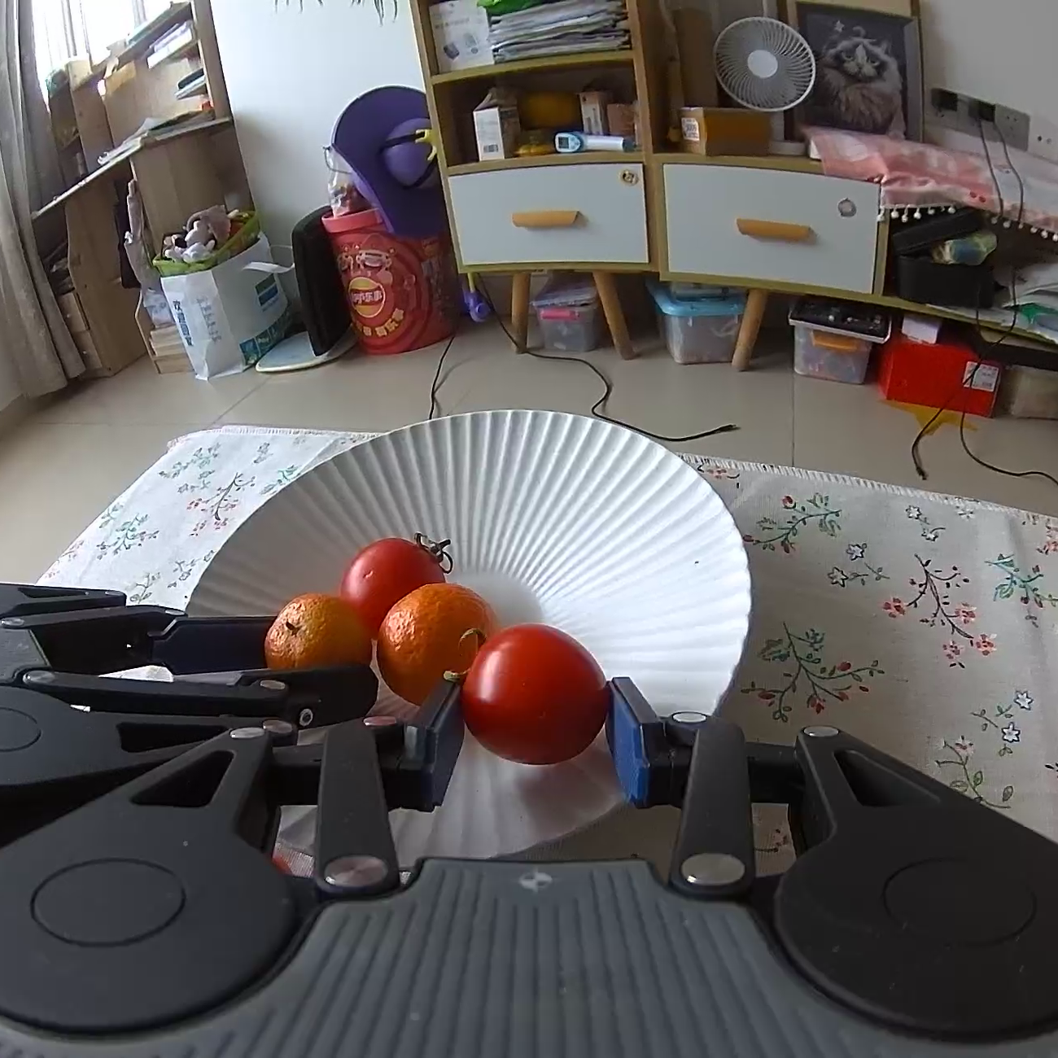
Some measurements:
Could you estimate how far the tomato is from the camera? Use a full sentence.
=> In camera coordinates, the tomato has a depth of 5 in.
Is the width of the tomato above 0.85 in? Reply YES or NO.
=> YES.
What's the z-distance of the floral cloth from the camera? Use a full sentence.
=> From the viewpoint of this photo, the floral cloth is 8 in away.
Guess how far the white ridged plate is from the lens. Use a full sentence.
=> The distance from the camera to the white ridged plate is 10 in.
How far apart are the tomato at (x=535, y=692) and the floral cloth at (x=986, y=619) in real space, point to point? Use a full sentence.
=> The distance of the tomato from the floral cloth is about 8 in.
